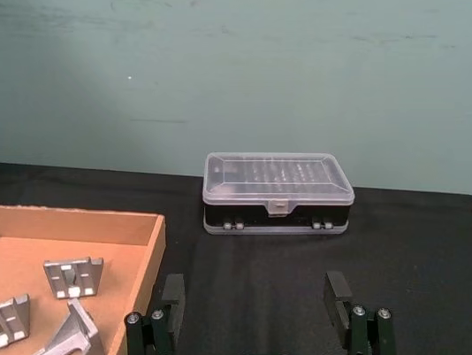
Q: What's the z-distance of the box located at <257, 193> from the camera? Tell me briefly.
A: From the viewpoint of this photo, the box located at <257, 193> is 351 millimetres away.
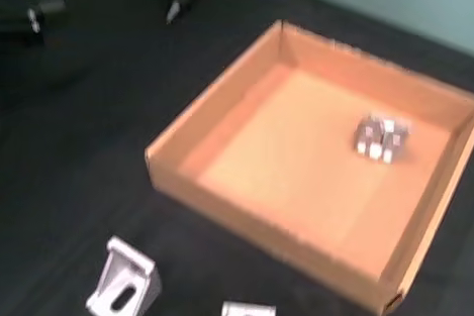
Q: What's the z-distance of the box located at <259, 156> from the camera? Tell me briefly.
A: From the viewpoint of this photo, the box located at <259, 156> is 340 millimetres away.
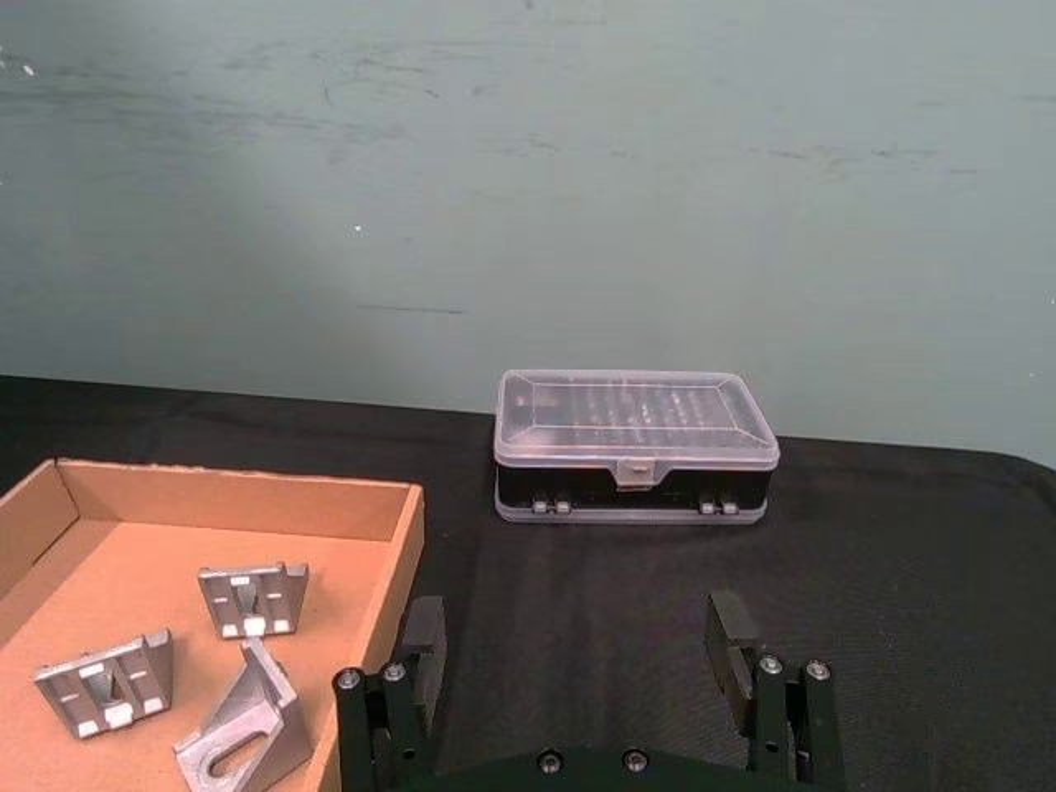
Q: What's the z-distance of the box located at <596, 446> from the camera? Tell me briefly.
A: From the viewpoint of this photo, the box located at <596, 446> is 348 millimetres away.
